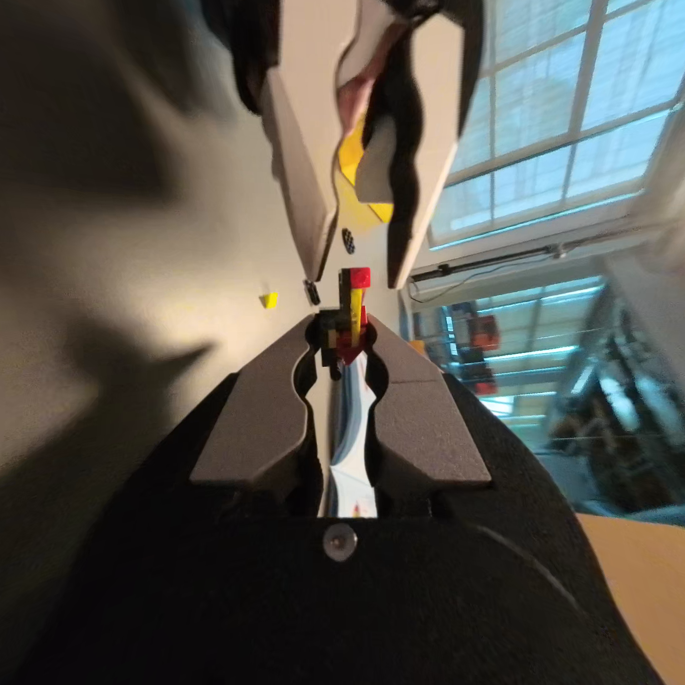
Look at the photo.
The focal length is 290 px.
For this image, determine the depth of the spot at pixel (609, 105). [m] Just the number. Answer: 2.37
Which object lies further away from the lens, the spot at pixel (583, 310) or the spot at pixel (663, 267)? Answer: spot at pixel (583, 310)
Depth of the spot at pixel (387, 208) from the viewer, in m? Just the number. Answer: 0.53
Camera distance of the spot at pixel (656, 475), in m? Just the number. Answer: 3.59
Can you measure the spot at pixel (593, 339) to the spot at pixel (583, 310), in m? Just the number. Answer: 0.49
